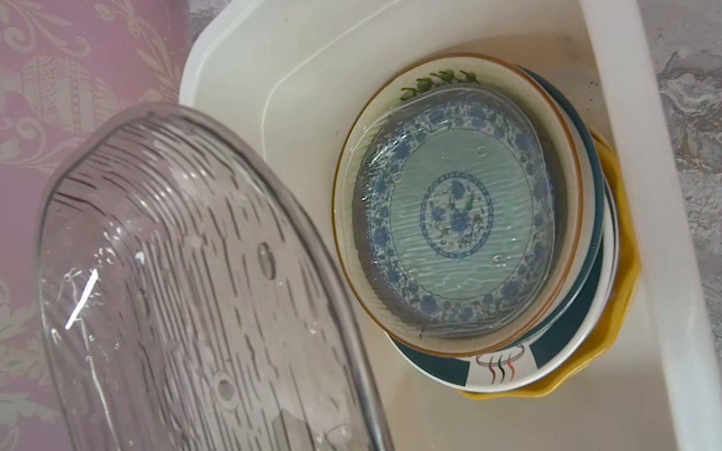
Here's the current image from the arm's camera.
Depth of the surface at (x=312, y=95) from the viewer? approximately 11.8 in
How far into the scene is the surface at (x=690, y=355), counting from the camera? approximately 4.4 in
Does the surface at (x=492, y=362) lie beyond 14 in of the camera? no
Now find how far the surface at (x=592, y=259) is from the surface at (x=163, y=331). approximately 8.4 in
